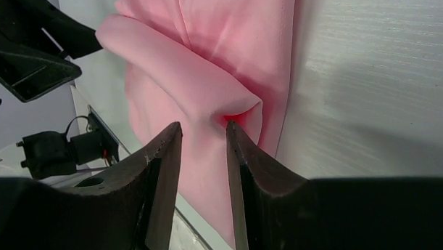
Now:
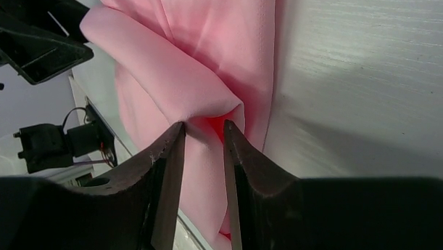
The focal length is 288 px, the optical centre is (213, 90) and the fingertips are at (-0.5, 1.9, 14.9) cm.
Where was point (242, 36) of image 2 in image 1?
[261, 41]
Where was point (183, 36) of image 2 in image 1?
[200, 42]
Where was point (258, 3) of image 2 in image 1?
[279, 10]
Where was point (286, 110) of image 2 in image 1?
[301, 107]
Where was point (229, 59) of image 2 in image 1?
[247, 62]
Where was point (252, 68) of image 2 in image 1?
[270, 70]
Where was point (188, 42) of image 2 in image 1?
[205, 48]
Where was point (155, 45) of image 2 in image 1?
[174, 50]
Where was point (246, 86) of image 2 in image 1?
[263, 87]
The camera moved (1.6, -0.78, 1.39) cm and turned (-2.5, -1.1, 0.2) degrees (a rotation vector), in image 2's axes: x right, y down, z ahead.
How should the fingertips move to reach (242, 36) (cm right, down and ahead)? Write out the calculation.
Same point in image 1: (261, 41)
Lens distortion: small
Corrected for the turn = (261, 41) rotated by (2.5, 1.1, -0.2) degrees = (267, 28)
Shift in x = 267 − 242 = 25 px
Pixels from centre = 267 − 213 = 54 px
Depth = (focal length × move right − pixels from centre × move ahead) ÷ shift = (288 × 1.6 − 54 × 1.39) ÷ 25 = (460.8 − 75.06) ÷ 25 = 385.74 ÷ 25 = 15.4 cm
Right of the camera = (x − centre x) × depth ÷ focal length = (242 − 213) × 15.4 ÷ 288 = 1.6 cm
Down from the camera = (y − centre y) × depth ÷ focal length = (36 − 90) × 15.4 ÷ 288 = -2.9 cm
Offset = (right, down, depth) − fingertips = (1.6, -2.9, 15.4) − (-0.5, 1.9, 14.9) = (2.1, -4.8, 0.5) cm
If I closed now, would that point be between the fingertips? no
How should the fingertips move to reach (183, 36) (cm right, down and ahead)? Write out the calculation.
Same point in image 1: (200, 42)
Lens distortion: small
Corrected for the turn = (200, 42) rotated by (2.5, 1.1, -0.2) degrees = (205, 29)
Shift in x = 205 − 183 = 22 px
Pixels from centre = 205 − 213 = -8 px
Depth = (focal length × move right − pixels from centre × move ahead) ÷ shift = (288 × 1.6 − (-8) × 1.39) ÷ 22 = (460.8 − (-11.12)) ÷ 22 = 471.92 ÷ 22 = 21.5 cm
Right of the camera = (x − centre x) × depth ÷ focal length = (183 − 213) × 21.5 ÷ 288 = -2.2 cm
Down from the camera = (y − centre y) × depth ÷ focal length = (36 − 90) × 21.5 ÷ 288 = -4.0 cm
Offset = (right, down, depth) − fingertips = (-2.2, -4.0, 21.5) − (-0.5, 1.9, 14.9) = (-1.7, -5.9, 6.6) cm
If I closed now, would that point be between the fingertips? no
